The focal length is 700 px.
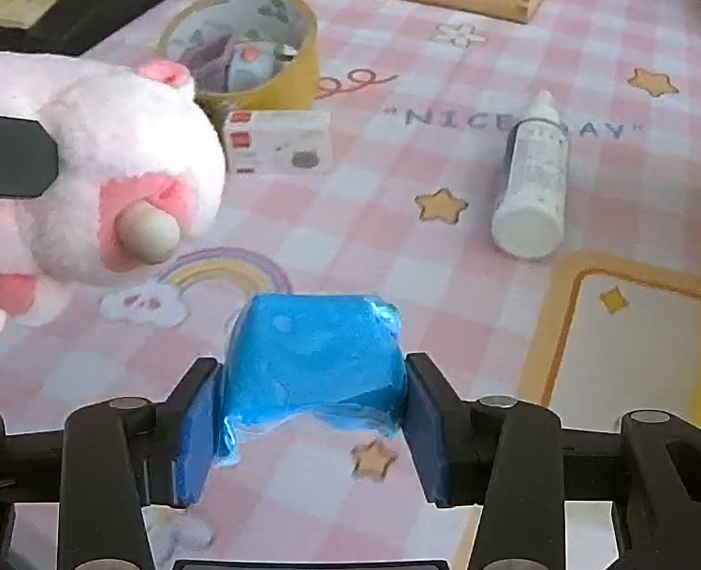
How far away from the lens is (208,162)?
0.589ft

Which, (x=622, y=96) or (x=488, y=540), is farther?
(x=622, y=96)

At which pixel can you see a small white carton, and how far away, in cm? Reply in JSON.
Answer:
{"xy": [280, 140], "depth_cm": 35.4}

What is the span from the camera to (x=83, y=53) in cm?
49.9

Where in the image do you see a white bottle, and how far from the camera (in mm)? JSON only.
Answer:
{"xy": [533, 173], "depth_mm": 313}

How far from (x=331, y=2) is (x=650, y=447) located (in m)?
0.500

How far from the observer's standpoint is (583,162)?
37.1cm

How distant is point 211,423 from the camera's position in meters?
0.111

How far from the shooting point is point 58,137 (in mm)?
153

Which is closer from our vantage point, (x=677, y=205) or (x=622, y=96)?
(x=677, y=205)

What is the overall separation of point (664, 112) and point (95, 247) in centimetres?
37.1

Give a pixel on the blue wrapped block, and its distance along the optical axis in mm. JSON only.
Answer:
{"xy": [313, 360], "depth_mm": 123}

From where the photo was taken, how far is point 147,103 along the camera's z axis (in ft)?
0.545

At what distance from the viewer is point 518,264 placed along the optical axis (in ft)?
1.048

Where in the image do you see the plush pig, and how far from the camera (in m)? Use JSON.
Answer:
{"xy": [60, 166], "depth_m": 0.154}

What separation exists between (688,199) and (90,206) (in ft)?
1.021

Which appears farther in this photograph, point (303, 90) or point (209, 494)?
point (303, 90)

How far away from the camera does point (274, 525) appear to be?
0.769 feet

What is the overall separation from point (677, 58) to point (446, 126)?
0.207 m

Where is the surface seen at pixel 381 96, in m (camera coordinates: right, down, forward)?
(0.020, -0.115, 0.419)

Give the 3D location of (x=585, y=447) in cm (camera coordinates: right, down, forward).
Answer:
(3.2, 2.3, 9.0)

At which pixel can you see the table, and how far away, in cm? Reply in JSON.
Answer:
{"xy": [639, 45], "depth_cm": 46.8}
